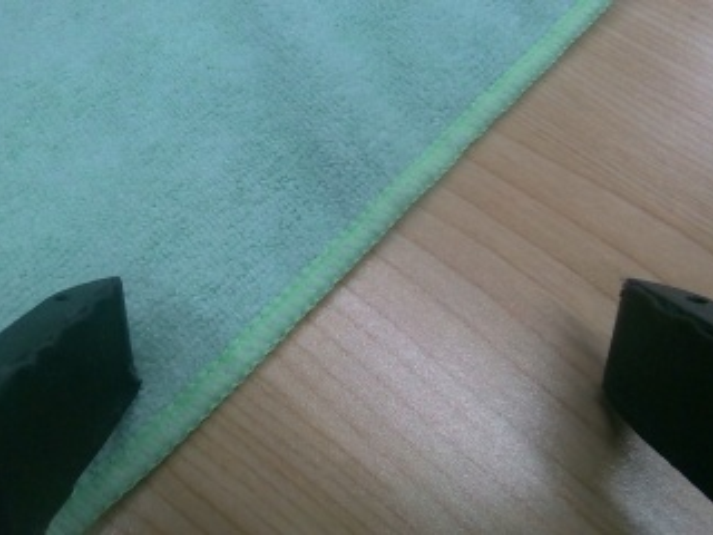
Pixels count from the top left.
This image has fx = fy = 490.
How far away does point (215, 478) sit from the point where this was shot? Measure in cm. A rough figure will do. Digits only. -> 9
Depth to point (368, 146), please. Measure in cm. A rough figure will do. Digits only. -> 12
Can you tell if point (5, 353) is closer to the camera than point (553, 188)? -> Yes.
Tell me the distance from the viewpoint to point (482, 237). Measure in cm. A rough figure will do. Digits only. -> 11
